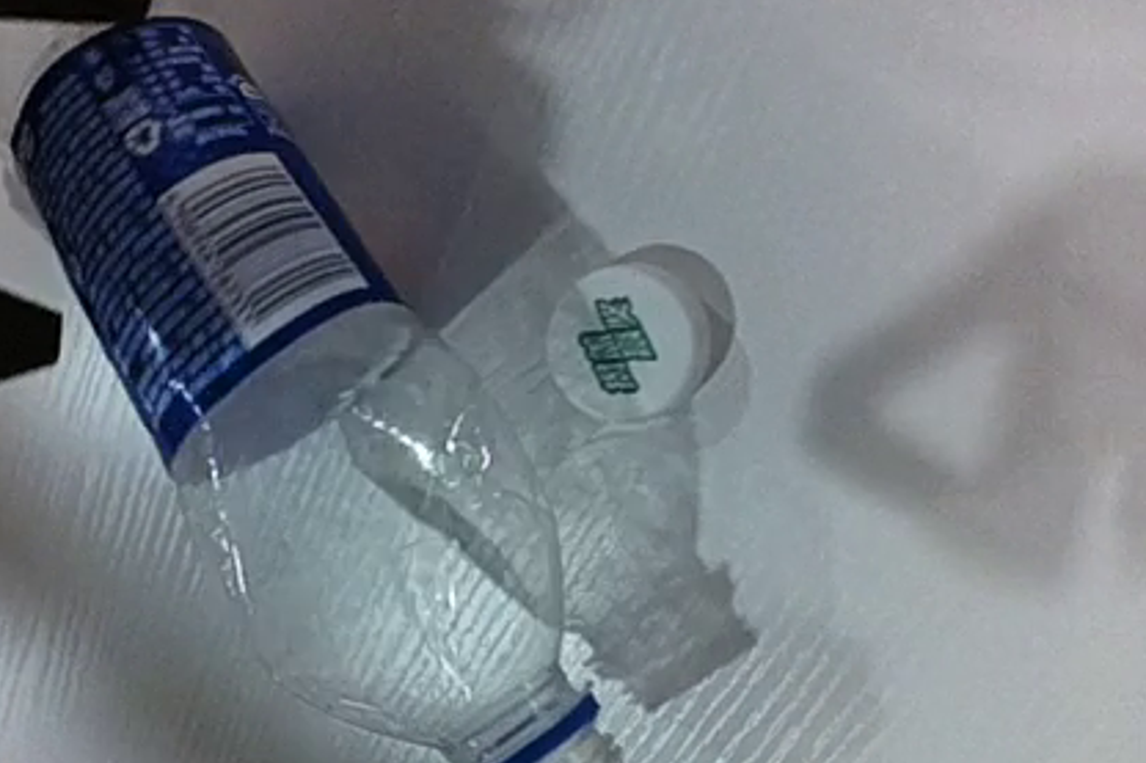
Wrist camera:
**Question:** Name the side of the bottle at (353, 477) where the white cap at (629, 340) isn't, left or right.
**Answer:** left

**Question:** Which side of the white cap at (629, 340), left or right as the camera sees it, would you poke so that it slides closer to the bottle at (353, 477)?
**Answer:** right

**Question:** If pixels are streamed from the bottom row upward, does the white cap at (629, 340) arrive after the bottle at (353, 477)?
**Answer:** yes

